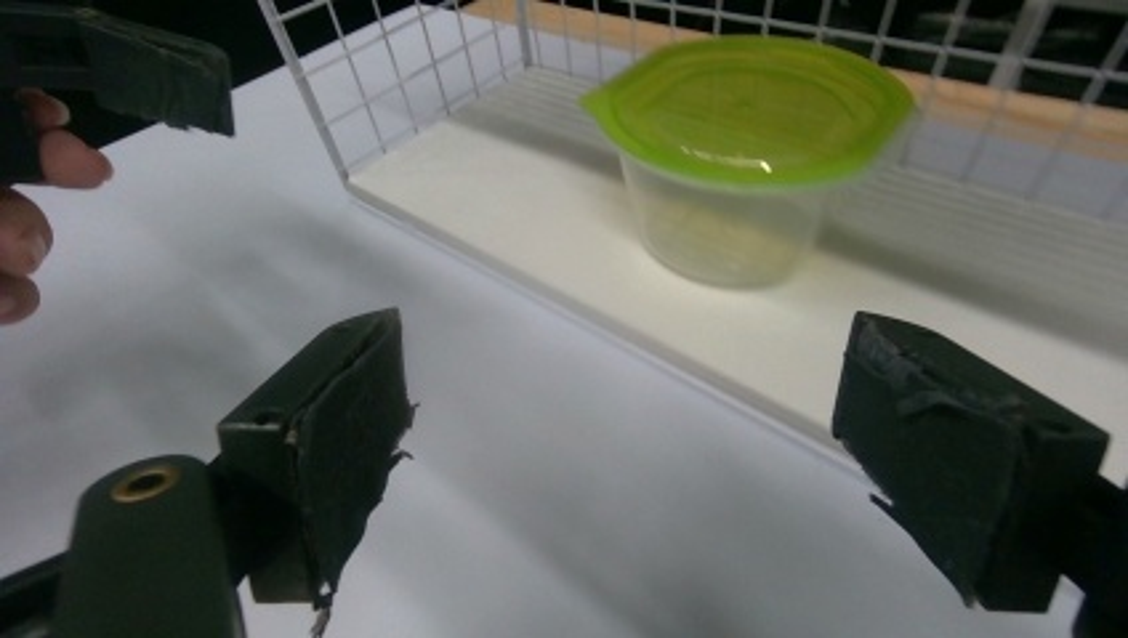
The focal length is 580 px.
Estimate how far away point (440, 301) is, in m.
0.263
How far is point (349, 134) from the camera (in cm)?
37.6
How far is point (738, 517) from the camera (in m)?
0.183
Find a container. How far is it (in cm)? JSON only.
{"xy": [748, 120], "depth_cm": 20.8}
